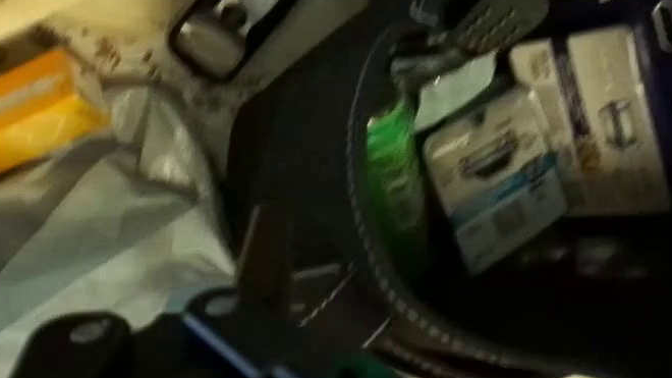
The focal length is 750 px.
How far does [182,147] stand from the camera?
1.864ft

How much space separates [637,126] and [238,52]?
0.972 ft

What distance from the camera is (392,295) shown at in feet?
0.958

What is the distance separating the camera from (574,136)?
1.730 ft

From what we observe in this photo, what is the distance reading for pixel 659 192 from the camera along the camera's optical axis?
521 mm

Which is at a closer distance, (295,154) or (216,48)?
(295,154)

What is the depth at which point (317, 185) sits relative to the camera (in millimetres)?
336

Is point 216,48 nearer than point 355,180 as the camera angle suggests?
No

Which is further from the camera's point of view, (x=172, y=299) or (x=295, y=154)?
(x=172, y=299)

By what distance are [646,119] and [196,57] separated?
33.1 centimetres

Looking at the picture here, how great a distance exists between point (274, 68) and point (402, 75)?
0.452 ft

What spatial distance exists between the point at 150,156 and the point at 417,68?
20.9cm

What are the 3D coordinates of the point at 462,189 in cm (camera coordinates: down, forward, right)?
(0.0, 52.1, 8.9)

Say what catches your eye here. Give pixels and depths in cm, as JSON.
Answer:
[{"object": "white-and-blue package", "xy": [498, 179], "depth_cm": 53.2}, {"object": "dark blue backing", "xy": [667, 71], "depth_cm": 48.9}]

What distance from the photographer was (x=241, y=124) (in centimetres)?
53.3

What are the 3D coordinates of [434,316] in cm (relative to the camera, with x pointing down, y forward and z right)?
(4.8, 28.6, 3.7)

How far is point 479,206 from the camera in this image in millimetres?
530

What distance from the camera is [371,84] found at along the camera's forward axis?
30.2cm
